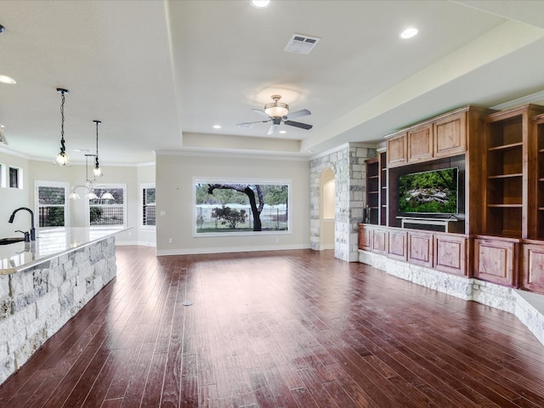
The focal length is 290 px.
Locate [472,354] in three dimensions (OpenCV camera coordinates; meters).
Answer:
(1.88, 1.42, 2.75)

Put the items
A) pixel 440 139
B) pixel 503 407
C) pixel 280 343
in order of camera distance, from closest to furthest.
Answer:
pixel 503 407
pixel 280 343
pixel 440 139

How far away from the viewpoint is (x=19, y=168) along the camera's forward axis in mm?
8641

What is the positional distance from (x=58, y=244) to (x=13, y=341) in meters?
1.15

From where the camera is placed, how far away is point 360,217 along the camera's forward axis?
281 inches

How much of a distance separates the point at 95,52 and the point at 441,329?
15.3 ft

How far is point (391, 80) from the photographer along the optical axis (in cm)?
420

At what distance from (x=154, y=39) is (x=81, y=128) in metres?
4.13

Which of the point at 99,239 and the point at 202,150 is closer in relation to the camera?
the point at 99,239

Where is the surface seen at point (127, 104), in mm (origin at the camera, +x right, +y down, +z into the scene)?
(-2112, -1464, 4285)

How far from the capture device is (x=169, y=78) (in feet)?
11.3

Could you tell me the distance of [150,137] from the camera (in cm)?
645

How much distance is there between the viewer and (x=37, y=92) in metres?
3.86

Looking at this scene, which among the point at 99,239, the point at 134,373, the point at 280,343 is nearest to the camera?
the point at 134,373

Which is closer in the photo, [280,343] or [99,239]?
[280,343]

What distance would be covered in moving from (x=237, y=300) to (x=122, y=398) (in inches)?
88.5

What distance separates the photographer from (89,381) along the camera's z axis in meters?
2.37

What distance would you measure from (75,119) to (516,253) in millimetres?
7033

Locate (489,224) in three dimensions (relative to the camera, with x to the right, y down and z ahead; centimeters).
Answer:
(326, 31, 439)

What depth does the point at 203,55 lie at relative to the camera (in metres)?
3.52

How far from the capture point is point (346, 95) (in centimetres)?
482

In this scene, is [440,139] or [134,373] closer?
[134,373]

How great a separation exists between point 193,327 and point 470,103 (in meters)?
4.84
